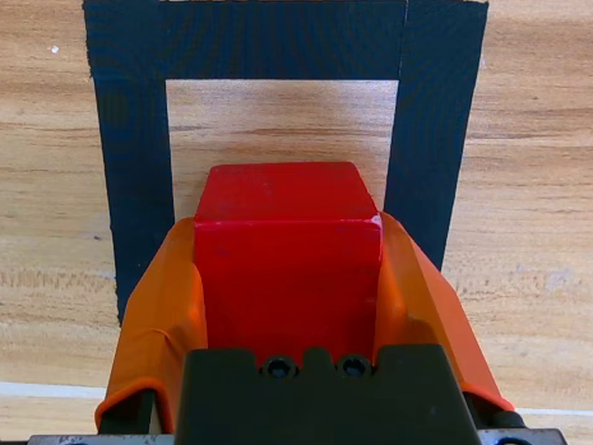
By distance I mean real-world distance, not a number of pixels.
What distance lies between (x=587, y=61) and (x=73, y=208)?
0.483 feet

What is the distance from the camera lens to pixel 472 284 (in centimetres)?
16.1

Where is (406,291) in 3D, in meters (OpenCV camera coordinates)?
(0.022, 0.014, 0.104)

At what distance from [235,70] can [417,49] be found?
0.156 feet

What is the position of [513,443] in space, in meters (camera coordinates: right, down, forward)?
(0.032, 0.033, 0.078)

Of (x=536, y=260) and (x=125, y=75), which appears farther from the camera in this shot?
(x=536, y=260)

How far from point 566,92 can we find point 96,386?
17.5cm

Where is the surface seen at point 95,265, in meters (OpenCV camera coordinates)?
(-0.064, 0.014, 0.155)

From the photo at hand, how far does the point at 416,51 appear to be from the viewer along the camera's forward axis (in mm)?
131

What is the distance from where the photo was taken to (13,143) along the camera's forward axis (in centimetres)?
13.8

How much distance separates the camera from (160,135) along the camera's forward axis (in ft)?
0.453

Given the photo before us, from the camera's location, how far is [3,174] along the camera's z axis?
0.142 m

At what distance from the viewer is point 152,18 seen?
0.410 ft

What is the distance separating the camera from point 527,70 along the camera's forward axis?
13.3cm

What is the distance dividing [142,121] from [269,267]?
0.060m

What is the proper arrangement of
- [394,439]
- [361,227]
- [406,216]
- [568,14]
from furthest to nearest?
[406,216] > [568,14] > [361,227] > [394,439]

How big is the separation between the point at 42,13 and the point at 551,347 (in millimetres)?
183

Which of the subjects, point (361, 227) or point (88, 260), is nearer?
point (361, 227)

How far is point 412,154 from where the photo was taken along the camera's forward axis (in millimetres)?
142

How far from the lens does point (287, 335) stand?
11.8cm

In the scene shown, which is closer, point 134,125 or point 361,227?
point 361,227

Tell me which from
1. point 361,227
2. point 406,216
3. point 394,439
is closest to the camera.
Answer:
point 394,439

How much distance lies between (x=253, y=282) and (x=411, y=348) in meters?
0.041
